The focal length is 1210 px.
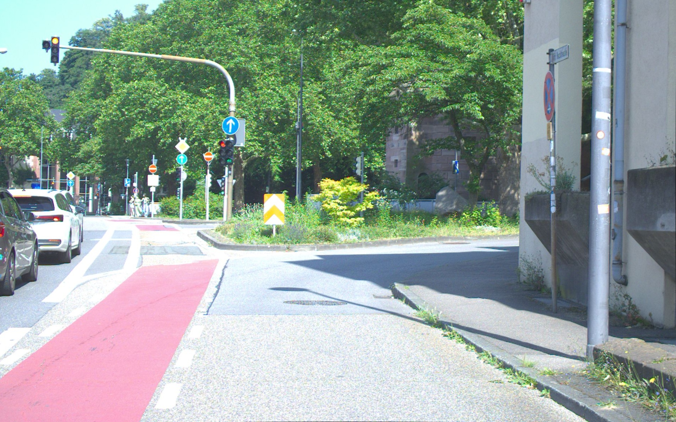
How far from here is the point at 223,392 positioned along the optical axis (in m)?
9.02

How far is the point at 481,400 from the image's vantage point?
8877mm

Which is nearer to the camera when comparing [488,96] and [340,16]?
[488,96]

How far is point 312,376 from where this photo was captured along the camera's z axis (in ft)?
32.5

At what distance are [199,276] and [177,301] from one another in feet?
14.7

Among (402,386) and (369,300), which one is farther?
(369,300)

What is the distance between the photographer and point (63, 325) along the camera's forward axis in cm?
1329

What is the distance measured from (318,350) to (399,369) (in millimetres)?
1321

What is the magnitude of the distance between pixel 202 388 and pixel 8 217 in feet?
26.8

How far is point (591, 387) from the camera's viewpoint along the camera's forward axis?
9104mm

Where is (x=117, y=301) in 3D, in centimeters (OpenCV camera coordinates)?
(-294, 126, 1622)

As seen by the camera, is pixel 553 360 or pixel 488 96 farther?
pixel 488 96

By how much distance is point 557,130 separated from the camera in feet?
54.4

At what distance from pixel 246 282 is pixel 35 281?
11.1ft

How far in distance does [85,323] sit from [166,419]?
5.76 metres

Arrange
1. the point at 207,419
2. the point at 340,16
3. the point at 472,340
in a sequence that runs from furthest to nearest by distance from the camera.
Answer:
the point at 340,16 > the point at 472,340 > the point at 207,419

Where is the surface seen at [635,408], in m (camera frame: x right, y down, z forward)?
(2.02, 1.35, 8.14)

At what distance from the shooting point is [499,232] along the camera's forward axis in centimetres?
3446

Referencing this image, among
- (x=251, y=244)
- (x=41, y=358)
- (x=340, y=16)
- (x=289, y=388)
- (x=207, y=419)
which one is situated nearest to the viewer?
(x=207, y=419)

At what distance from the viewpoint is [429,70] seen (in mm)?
33848

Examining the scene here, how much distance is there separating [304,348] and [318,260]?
13.9 meters

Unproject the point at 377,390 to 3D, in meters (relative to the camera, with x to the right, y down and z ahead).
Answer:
(0.31, 1.38, 9.12)

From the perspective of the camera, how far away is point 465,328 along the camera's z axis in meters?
13.0
